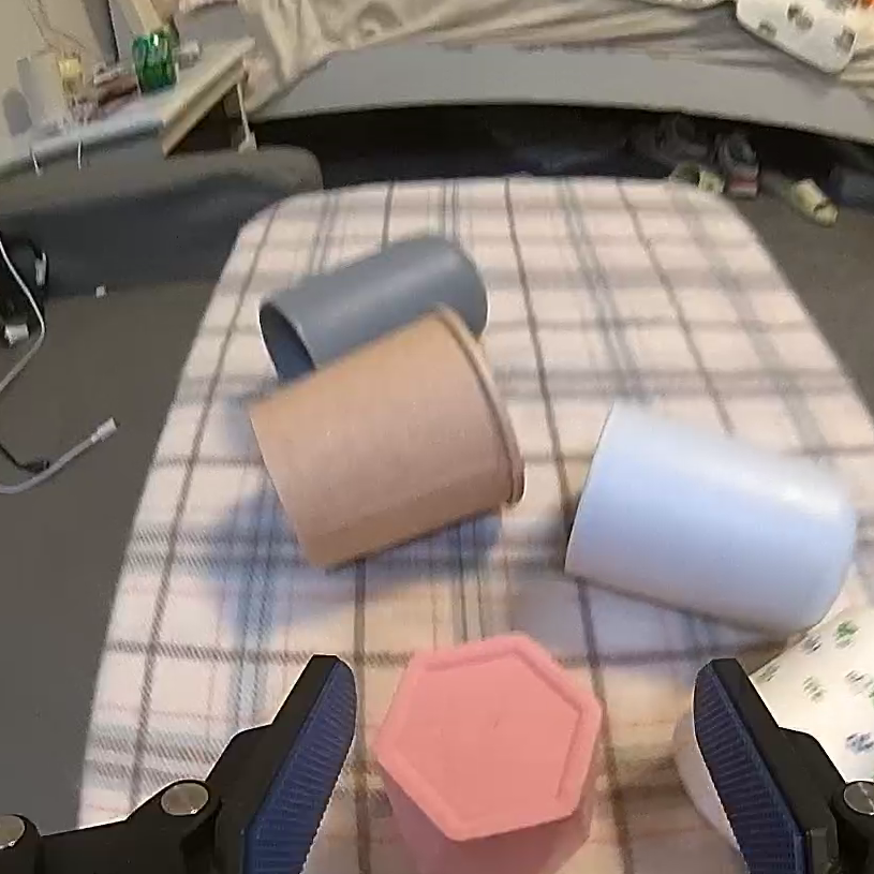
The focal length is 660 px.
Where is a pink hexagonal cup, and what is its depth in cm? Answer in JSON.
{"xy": [484, 746], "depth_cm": 14.1}
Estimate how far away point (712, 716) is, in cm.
10.5
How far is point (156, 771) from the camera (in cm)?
21.6
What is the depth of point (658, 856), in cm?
20.8
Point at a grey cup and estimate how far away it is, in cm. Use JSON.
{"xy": [317, 320], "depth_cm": 27.8}
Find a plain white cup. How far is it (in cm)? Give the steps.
Pixel: (686, 518)
Opposite edges: (689, 609), (743, 443)
Apparent span = sqrt((743 - 689)^2 + (609 - 443)^2) = 175 px
Actual span: about 6.5 cm
Distance = focal length * actual span / apparent span = 660 * 6.5 / 175 = 24.5 cm
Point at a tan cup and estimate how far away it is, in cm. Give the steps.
Pixel: (388, 446)
Opposite edges: (276, 490), (498, 396)
Apparent span = sqrt((498 - 276)^2 + (490 - 396)^2) = 241 px
Actual span: about 8.7 cm
Distance = focal length * actual span / apparent span = 660 * 8.7 / 241 = 23.8 cm
